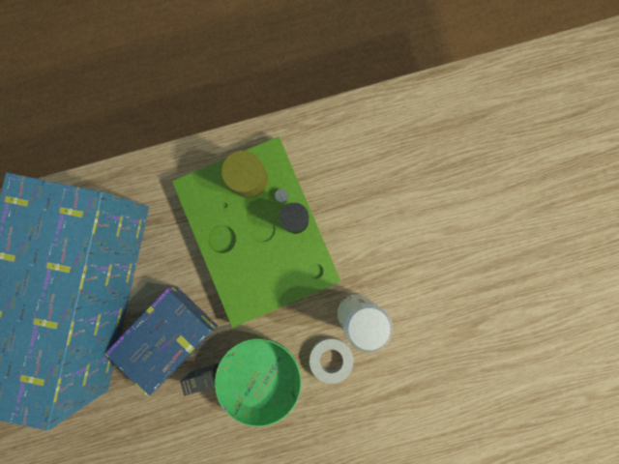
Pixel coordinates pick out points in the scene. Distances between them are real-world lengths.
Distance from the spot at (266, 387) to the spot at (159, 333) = 16.0 cm
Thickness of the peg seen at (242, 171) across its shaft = 5.0 cm
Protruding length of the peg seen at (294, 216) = 5.7 cm
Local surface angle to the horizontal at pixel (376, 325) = 0°
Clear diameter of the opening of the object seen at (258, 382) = 10.7 cm
